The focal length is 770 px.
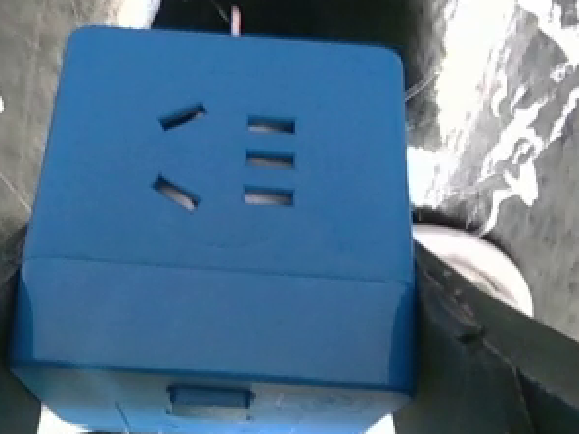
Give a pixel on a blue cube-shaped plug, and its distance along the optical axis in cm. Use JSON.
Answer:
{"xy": [214, 241], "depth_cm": 11.3}

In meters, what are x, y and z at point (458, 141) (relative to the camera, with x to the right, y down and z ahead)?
(0.038, -0.017, 0.176)

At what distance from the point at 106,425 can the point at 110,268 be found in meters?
0.039

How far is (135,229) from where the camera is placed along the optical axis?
113 millimetres

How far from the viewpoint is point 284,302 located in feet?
0.366

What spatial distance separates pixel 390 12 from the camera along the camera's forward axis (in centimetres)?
16.3

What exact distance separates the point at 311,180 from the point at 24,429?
0.058 metres

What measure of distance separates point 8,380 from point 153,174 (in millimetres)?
36

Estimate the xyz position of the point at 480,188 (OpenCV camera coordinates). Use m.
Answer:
(0.044, -0.007, 0.182)

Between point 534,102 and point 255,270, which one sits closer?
point 255,270

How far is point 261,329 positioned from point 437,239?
0.280 ft

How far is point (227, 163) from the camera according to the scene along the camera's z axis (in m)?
0.119

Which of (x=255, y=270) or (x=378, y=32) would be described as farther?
(x=378, y=32)

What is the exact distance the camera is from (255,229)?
11.5 cm

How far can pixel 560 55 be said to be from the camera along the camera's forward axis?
166 mm

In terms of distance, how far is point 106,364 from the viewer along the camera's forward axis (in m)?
0.106

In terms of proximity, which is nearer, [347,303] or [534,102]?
[347,303]

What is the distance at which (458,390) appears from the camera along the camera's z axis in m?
0.100
